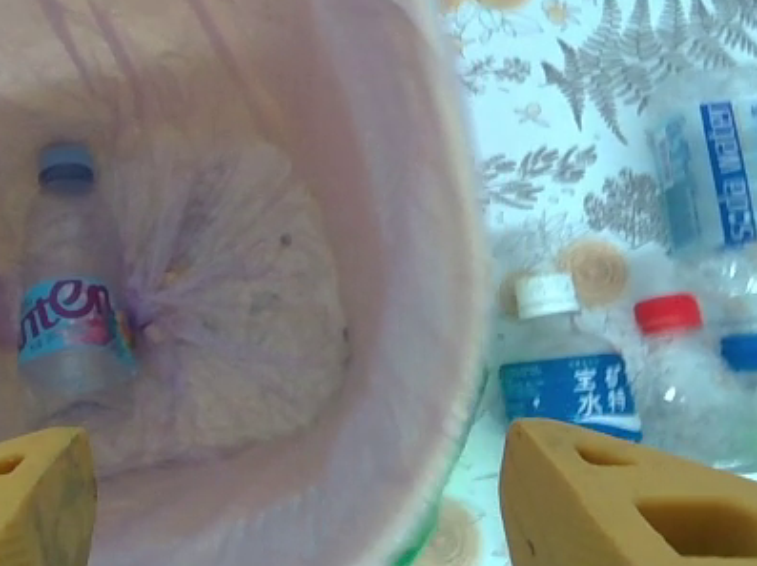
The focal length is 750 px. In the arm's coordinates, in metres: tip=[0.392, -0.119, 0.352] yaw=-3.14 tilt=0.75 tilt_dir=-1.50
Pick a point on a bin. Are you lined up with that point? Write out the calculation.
Bin: pixel (429, 183)
Spot straight below the gripper: (343, 426)
Gap right in the picture ≈ 0.024 m
Gap up in the picture ≈ 0.052 m
Picture right, in the arm's axes = (cos(yaw), sin(yaw)) = (cos(-3.14), sin(-3.14)) = (-1.000, -0.002)
Picture up, in the arm's axes = (-sin(yaw), cos(yaw)) = (0.002, -1.000)
Move = gap right * picture right + gap up * picture up = 0.024 * (-1.000, -0.002) + 0.052 * (0.002, -1.000) = (-0.024, -0.052) m
New position = tip + move = (0.392, -0.119) + (-0.024, -0.052) = (0.368, -0.171) m
Distance to move = sqrt((-0.024)^2 + (-0.052)^2) = 0.057 m
Lined up (within 0.02 m)? 0.057 >= 0.02, so no
